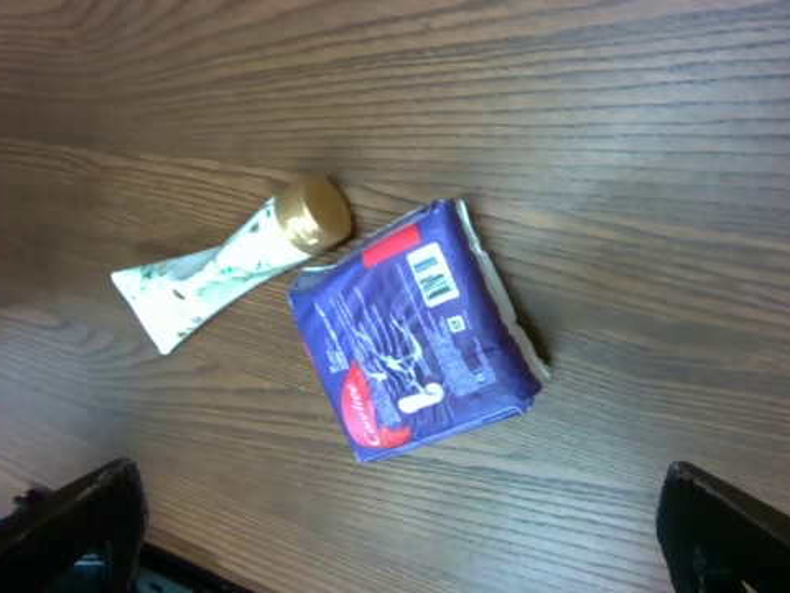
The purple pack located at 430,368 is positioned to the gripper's right.
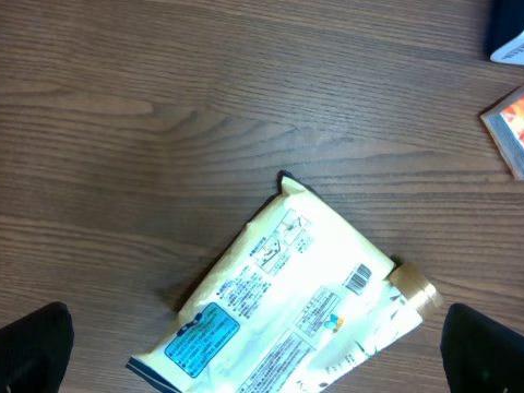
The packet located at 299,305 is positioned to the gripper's right.
